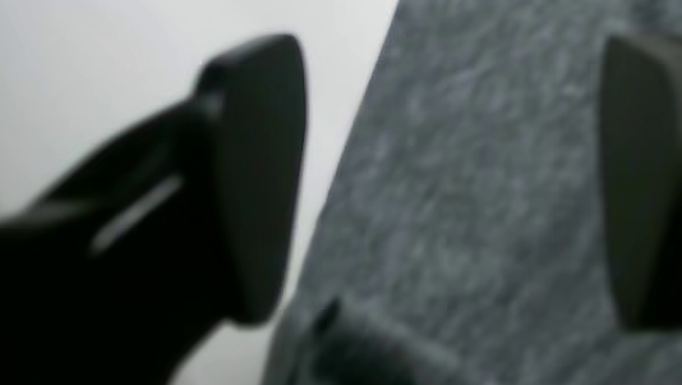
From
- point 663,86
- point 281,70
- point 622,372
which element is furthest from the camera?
point 622,372

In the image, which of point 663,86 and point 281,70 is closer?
point 663,86

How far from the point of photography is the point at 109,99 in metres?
0.23

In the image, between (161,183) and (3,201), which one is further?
(3,201)

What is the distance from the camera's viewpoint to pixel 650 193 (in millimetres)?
83

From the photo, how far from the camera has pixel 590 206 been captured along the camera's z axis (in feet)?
0.73

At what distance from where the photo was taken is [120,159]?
84mm

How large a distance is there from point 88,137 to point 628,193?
0.18 m

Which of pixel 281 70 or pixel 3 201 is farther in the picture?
pixel 3 201

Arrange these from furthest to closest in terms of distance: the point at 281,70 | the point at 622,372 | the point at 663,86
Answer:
the point at 622,372
the point at 281,70
the point at 663,86

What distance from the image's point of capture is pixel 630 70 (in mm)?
91

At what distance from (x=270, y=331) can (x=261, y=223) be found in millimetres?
126

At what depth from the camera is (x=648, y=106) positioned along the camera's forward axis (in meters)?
0.08

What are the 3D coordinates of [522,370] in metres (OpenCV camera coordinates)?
(0.057, 0.055, 0.215)

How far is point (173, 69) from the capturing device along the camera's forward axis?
0.756 feet

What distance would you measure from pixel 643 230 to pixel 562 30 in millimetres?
162

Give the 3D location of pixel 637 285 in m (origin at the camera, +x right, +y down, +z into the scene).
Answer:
(0.039, 0.012, 0.088)

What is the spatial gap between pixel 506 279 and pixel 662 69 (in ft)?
0.48

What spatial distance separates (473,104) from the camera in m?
0.23

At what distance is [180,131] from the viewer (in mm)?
86

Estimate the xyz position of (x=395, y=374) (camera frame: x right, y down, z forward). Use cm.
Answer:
(1.7, 5.3, 21.0)

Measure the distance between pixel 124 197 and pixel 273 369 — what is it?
14.8 cm

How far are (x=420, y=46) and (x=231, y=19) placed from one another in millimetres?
62
